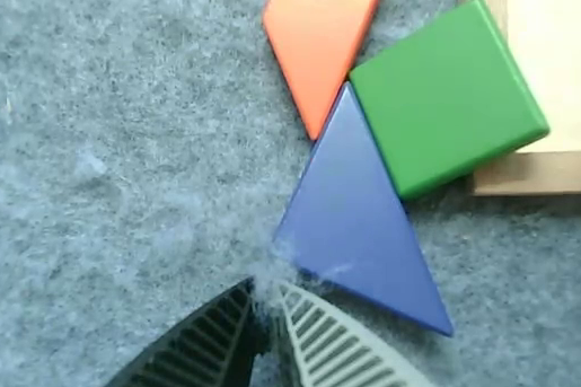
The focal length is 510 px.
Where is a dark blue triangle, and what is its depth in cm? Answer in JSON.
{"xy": [366, 223], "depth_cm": 12.0}
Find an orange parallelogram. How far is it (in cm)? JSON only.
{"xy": [326, 20], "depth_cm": 12.6}
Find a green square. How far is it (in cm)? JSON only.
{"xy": [448, 94], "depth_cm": 11.6}
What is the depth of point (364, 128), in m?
0.123
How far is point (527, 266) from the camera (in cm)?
12.8
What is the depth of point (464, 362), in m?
0.128
